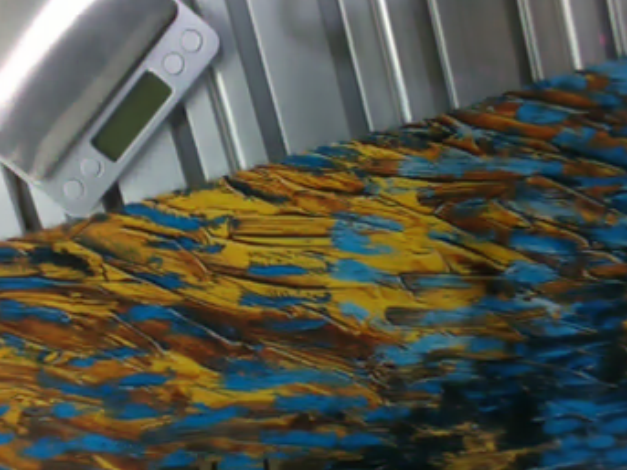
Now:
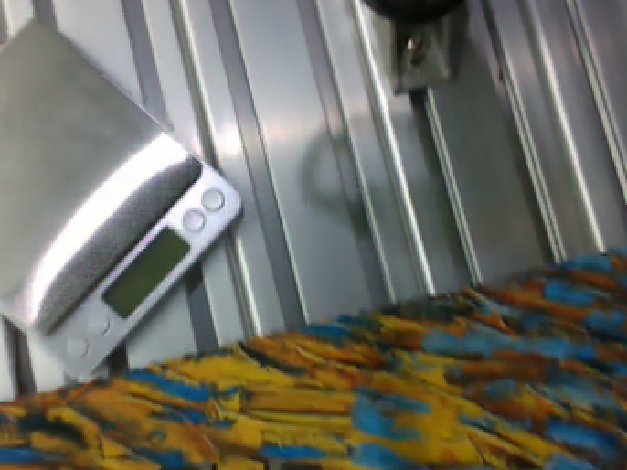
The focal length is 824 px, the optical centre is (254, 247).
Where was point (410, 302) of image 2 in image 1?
[387, 131]
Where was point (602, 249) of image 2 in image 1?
[579, 67]
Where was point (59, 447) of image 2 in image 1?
[67, 274]
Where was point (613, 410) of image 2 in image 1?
[574, 220]
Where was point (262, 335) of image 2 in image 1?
[246, 168]
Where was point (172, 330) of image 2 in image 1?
[160, 165]
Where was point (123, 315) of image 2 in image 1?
[113, 158]
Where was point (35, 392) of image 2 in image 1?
[40, 226]
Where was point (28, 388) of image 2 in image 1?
[33, 221]
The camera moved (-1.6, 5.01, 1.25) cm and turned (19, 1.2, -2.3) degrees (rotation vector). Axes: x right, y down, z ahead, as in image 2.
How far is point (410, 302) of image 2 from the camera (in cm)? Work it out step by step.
Match in image 1: (387, 131)
Lens distortion: small
Without the rotation = (387, 131) rotated by (-19, -1.2, 2.3) degrees = (369, 412)
Parallax in y = 412 - 302 = 110 px
Pixels from centre = 412 - 247 = 165 px
Depth = (focal length * move down - pixels from centre * move ahead) / parallax = (824 * 5.01 - 165 * 1.25) / 110 = (4128.24 - 206.25) / 110 = 3921.99 / 110 = 35.7 cm
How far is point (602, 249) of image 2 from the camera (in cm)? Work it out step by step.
Match in image 1: (579, 67)
Lens distortion: small
Without the rotation = (579, 67) rotated by (-19, -1.2, 2.3) degrees = (556, 356)
Parallax in y = 356 - 249 = 107 px
Pixels from centre = 356 - 247 = 109 px
Depth = (focal length * move down - pixels from centre * move ahead) / parallax = (824 * 5.01 - 109 * 1.25) / 107 = (4128.24 - 136.25) / 107 = 3991.99 / 107 = 37.3 cm
